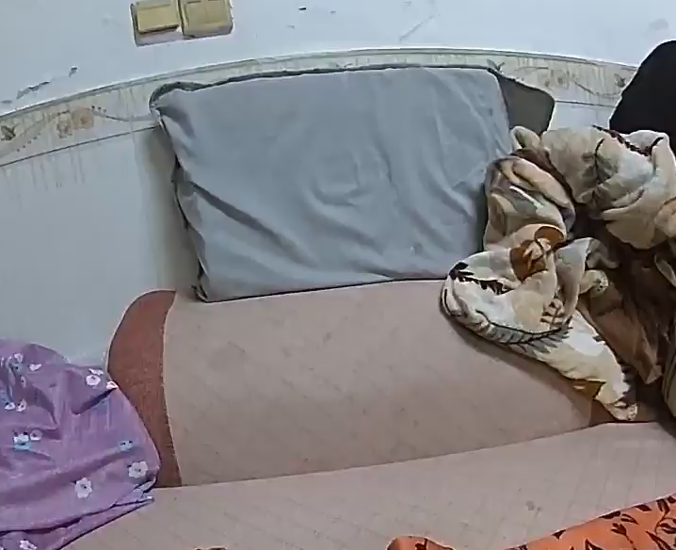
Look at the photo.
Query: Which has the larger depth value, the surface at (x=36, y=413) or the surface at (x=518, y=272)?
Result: The surface at (x=518, y=272)
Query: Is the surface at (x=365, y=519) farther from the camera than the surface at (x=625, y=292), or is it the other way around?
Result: The surface at (x=625, y=292)
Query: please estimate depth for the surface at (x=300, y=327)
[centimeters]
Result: 82.7 centimeters
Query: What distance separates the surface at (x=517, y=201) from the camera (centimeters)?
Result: 89.0 centimeters
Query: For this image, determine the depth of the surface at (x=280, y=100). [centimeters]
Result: 92.3 centimeters
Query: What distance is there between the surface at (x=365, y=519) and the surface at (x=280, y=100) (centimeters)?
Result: 64.9 centimeters
